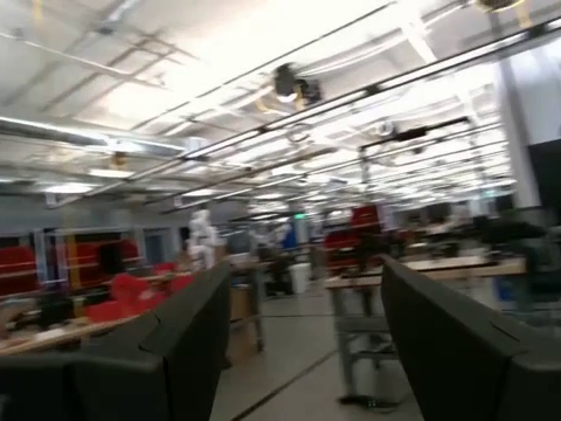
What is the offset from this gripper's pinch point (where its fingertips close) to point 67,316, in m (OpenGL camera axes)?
(-1.456, -0.699, -2.387)

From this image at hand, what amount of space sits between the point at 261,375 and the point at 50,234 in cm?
279.5

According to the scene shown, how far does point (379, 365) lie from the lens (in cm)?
299.1

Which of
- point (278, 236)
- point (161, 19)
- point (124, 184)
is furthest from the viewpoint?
point (278, 236)

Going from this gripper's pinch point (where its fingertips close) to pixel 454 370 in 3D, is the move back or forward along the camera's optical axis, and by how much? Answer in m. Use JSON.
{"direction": "back", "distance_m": 0.037}

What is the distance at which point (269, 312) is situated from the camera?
18.000ft

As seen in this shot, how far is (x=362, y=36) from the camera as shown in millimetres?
3847

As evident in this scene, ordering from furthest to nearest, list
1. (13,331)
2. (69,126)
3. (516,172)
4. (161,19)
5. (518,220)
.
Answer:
(69,126) → (516,172) → (161,19) → (518,220) → (13,331)

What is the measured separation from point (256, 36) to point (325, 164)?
2485mm

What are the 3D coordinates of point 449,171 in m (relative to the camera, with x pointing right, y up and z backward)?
(1.849, 0.429, -4.191)

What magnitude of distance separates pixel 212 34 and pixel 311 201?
120.39 inches

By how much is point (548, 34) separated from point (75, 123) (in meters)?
4.661

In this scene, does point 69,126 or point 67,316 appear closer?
point 67,316

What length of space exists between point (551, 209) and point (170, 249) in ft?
14.512

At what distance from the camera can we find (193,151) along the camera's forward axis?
17.620 feet

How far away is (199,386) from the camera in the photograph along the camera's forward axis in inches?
2.88

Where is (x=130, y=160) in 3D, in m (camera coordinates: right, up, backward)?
(-2.081, 0.687, -5.149)

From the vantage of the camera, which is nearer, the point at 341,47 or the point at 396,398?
the point at 396,398

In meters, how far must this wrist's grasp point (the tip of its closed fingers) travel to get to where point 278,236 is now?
5.744

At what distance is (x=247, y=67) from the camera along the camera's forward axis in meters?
4.077

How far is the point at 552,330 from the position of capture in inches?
89.77

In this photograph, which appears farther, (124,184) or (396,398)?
(124,184)

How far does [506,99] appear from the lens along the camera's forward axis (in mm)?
3698

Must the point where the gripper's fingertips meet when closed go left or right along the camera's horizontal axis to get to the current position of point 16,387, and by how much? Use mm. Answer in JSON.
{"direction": "left", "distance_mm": 32}

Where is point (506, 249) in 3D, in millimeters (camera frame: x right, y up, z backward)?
(1470, -255, -2487)

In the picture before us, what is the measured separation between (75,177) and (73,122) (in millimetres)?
790

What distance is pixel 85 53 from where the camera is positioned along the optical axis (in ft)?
11.102
